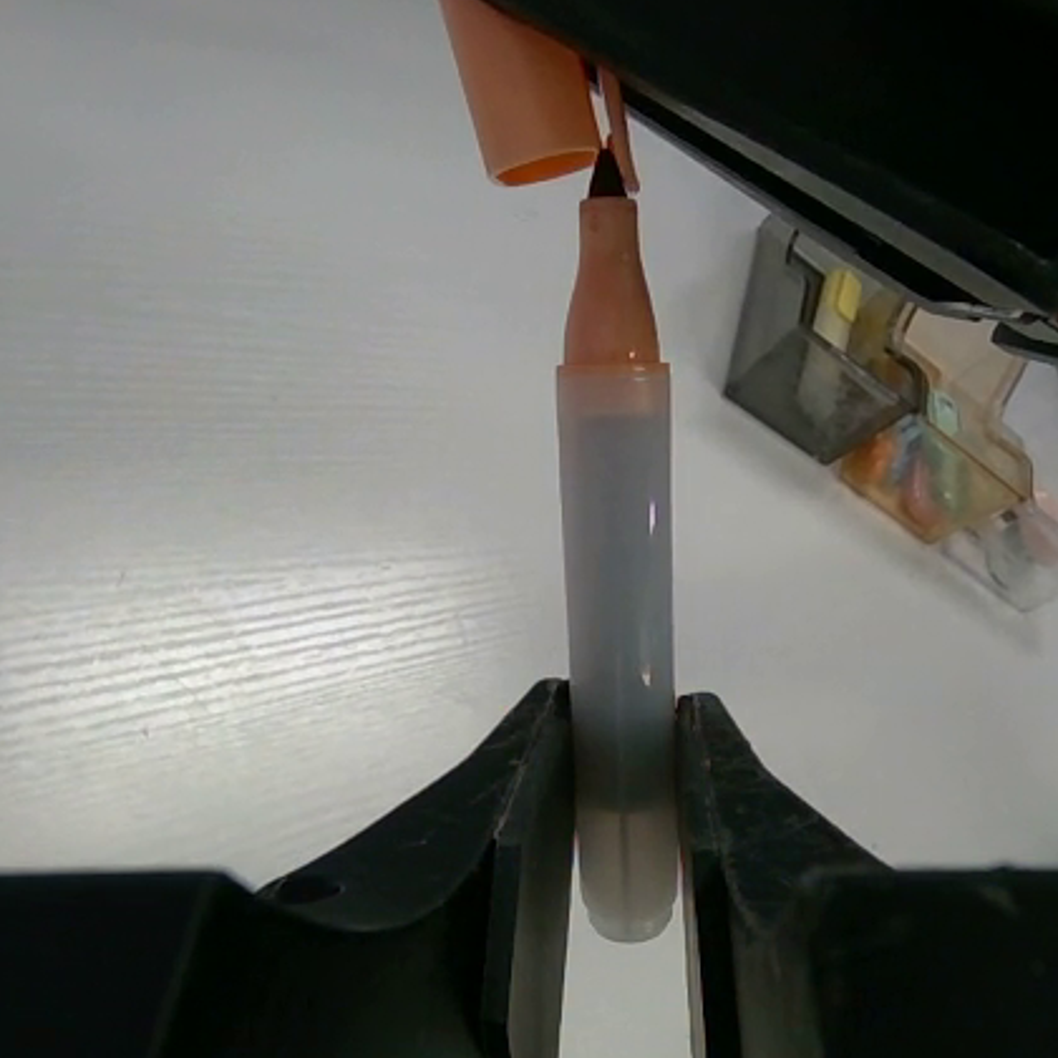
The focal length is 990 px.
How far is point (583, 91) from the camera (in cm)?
11.1
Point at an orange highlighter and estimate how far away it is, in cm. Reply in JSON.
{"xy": [613, 376], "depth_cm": 11.3}
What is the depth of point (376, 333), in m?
0.382
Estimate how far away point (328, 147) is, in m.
0.405
